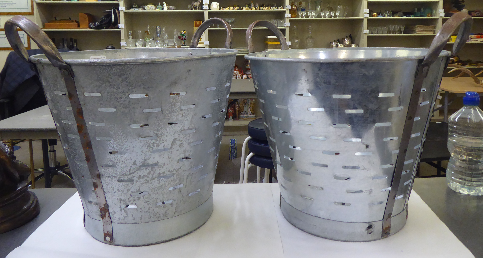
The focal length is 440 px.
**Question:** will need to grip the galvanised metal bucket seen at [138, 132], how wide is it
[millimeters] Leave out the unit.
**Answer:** 330

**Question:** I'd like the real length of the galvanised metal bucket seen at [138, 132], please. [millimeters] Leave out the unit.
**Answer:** 502

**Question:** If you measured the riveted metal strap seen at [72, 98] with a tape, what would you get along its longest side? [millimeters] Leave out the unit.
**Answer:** 433

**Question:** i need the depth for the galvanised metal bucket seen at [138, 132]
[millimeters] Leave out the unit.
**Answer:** 798

